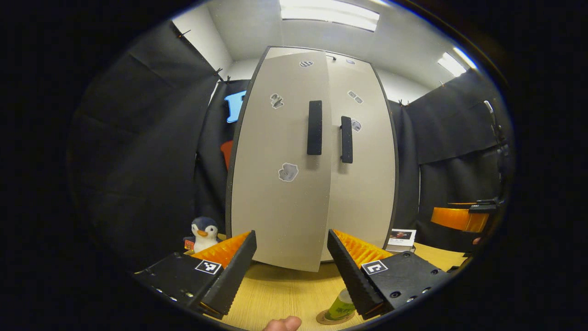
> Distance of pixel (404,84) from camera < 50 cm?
no
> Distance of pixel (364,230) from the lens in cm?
Estimated at 33.4 cm.
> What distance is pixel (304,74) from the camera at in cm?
Estimated at 33.1 cm.
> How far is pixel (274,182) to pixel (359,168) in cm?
Close to 21.3 cm.
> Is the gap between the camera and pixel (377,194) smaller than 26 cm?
no
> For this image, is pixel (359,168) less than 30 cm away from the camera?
no
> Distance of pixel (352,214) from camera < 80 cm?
yes
